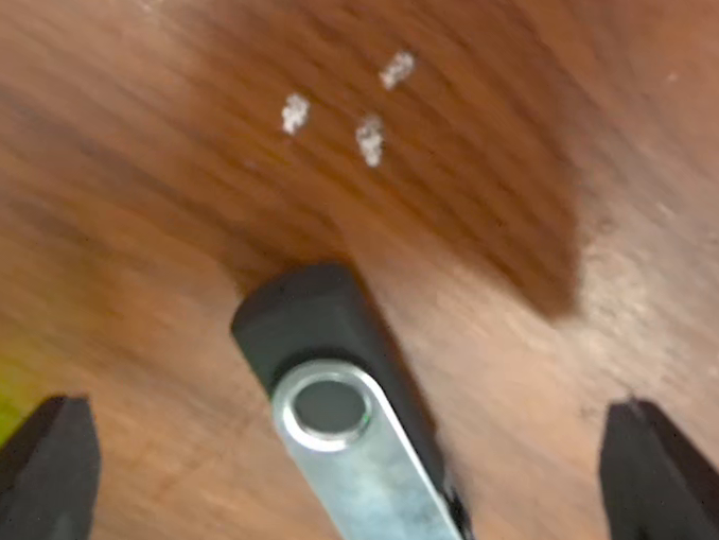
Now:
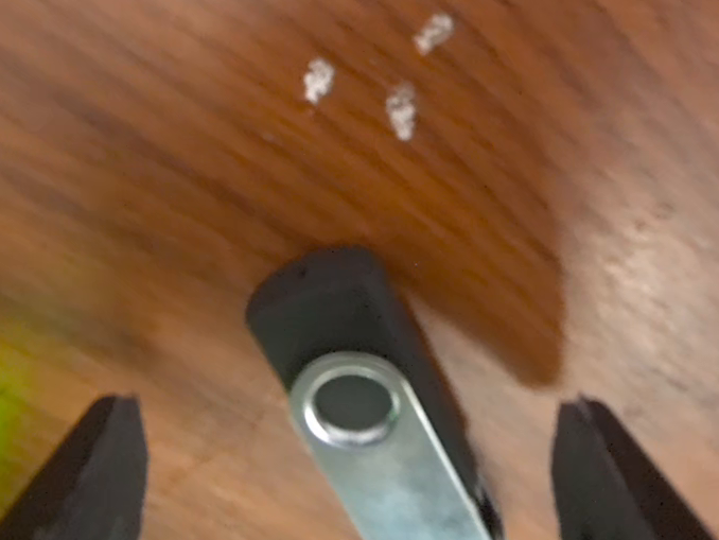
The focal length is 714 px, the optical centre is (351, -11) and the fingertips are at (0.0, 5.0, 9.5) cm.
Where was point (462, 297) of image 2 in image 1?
[428, 307]
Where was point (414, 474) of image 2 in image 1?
[386, 472]
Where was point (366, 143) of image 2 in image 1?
[339, 169]
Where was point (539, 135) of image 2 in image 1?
[494, 160]
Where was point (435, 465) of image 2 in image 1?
[406, 463]
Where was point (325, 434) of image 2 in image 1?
[303, 437]
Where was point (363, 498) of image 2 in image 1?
[340, 495]
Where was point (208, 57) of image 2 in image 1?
[195, 94]
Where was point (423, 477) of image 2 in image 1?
[395, 475]
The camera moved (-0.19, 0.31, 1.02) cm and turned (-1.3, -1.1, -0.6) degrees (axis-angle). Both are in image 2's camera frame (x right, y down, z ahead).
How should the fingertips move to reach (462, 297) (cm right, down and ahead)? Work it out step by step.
Same point in image 1: (428, 307)
Lens distortion: small
With the camera's turn undone = (428, 307) rotated by (1.3, 1.1, 0.6) degrees = (438, 289)
Shift in x = 438 − 462 = -24 px
Pixels from centre = 438 − 351 = 87 px
Depth = (focal length × move right − pixels from centre × move ahead) ÷ shift = (714 × (-0.19) − 87 × 1.02) ÷ (-24) = (-135.66 − 88.74) ÷ (-24) = -224.4 ÷ (-24) = 9.3 cm
Right of the camera ≈ 1.5 cm
Down from the camera ≈ 3.8 cm
From the fingertips = (right, down, depth) − fingertips = (1.5, 3.8, 9.3) − (0.0, 5.0, 9.5) = (1.5, -1.2, -0.2) cm
Between the fingers? maybe
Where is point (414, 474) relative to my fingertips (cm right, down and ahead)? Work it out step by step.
Same point in image 1: (386, 472)
Lens distortion: small, but non-square pixels can throw off triangulation
Estimated depth ≈ 9.3 cm
Right of the camera ≈ 0.8 cm
Down from the camera ≈ 5.9 cm
From the fingertips = (right, down, depth) − fingertips = (0.8, 5.9, 9.3) − (0.0, 5.0, 9.5) = (0.8, 0.9, -0.2) cm
Between the fingers? yes
